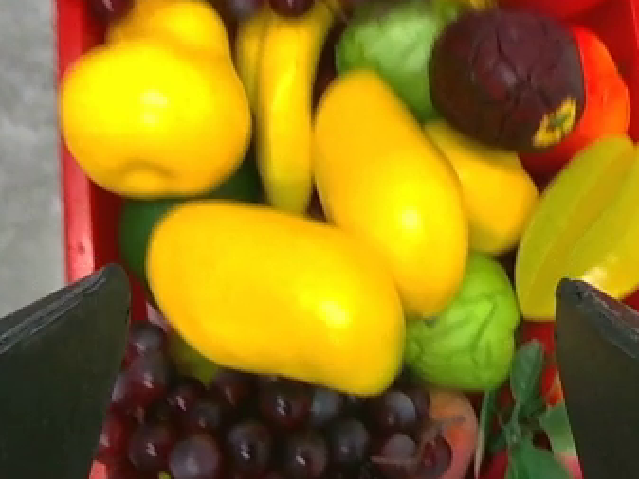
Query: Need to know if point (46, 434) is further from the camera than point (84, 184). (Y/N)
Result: N.
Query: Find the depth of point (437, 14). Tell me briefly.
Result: 356 mm, roughly.
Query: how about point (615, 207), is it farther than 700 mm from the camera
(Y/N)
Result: N.
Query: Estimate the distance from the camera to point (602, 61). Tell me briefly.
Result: 357 mm, roughly.
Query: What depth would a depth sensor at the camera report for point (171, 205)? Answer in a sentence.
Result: I'd say 339 mm.
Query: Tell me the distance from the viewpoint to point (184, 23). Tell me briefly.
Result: 317 mm from the camera.
